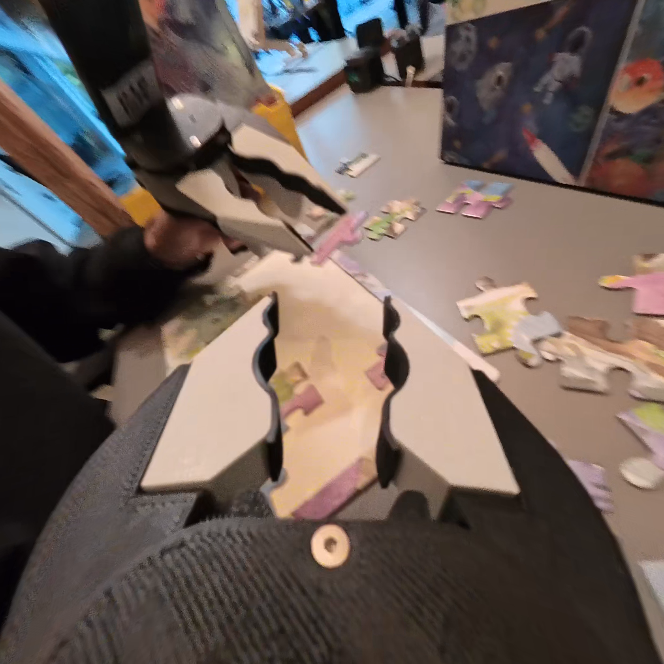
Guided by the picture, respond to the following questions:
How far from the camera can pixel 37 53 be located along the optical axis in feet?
14.726

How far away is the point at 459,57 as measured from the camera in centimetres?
27.4

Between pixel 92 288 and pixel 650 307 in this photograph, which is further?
pixel 92 288

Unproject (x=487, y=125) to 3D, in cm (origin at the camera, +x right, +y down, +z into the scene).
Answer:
(13.8, -18.5, 27.9)

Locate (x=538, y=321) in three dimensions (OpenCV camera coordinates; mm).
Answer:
(125, -6, 192)

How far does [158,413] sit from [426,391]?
6.7 cm

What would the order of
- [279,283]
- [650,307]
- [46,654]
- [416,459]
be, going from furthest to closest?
[279,283]
[650,307]
[416,459]
[46,654]

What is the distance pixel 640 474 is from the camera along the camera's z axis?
0.437 ft

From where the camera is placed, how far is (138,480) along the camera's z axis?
0.063m

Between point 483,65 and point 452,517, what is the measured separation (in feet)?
1.116

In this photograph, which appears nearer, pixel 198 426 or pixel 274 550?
pixel 274 550

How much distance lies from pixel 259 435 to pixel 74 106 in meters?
7.041

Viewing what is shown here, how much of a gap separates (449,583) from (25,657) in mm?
58

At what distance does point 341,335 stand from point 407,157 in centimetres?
26.6

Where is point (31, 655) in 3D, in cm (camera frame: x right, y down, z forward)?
(-4.0, 4.3, 4.3)

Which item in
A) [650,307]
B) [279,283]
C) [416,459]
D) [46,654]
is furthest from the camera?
[279,283]

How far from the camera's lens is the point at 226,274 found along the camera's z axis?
0.401 metres

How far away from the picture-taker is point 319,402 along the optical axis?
225 millimetres

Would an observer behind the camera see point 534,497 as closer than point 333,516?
Yes

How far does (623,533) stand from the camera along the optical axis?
12.6cm

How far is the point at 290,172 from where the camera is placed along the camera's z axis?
8.41 inches

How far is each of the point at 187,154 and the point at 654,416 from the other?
0.300 meters

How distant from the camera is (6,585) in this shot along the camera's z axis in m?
0.189
